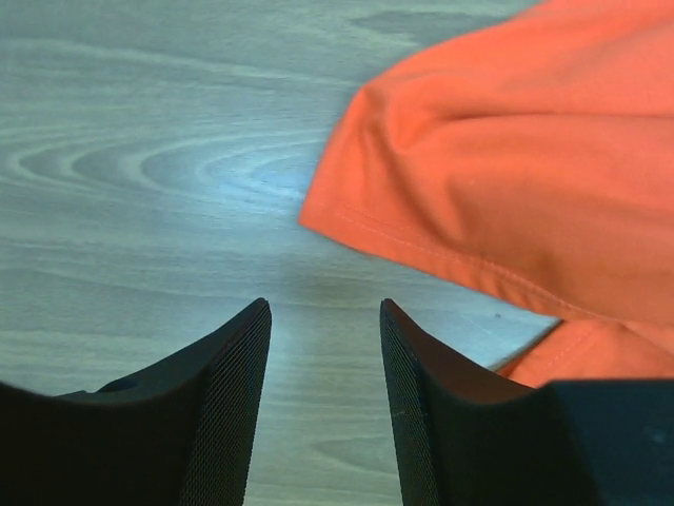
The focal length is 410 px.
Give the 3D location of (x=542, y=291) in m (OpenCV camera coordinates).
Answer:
(0.094, 0.015, 0.191)

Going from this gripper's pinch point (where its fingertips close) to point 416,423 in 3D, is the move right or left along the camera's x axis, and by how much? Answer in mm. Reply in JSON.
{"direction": "right", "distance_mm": 21}

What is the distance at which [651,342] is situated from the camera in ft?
0.654

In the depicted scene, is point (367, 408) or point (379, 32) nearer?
point (379, 32)

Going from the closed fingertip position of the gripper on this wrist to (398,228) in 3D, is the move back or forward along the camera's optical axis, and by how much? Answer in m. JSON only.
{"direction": "forward", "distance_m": 0.055}

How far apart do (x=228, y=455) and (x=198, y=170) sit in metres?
0.152

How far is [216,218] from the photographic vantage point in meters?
0.211

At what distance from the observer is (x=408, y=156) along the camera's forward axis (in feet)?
0.596

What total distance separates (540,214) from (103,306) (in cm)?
22.0

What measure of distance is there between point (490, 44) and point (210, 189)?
150 mm

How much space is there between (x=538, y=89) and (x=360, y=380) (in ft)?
0.534

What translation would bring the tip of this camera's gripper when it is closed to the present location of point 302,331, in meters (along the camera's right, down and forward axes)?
(-0.014, 0.022, 0.067)

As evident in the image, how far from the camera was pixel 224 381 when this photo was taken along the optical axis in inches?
3.68

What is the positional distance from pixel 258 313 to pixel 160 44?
0.510ft

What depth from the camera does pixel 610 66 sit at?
18.0cm

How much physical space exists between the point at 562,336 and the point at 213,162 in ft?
0.651

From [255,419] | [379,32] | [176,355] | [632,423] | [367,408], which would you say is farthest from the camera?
[367,408]

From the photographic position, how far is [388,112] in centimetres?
17.9

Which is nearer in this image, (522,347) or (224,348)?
(224,348)

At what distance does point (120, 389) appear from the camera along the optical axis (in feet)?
0.235

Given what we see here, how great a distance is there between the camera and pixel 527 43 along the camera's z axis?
18.7 cm

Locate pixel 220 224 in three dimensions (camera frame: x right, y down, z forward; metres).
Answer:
(-0.061, -0.018, 0.211)

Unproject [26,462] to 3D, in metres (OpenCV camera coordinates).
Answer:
(-0.031, 0.020, 0.041)

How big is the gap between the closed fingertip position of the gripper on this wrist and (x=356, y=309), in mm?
67

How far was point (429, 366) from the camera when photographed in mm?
86

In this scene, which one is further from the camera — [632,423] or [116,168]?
[116,168]

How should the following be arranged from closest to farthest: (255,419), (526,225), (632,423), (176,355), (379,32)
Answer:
(632,423), (176,355), (255,419), (526,225), (379,32)
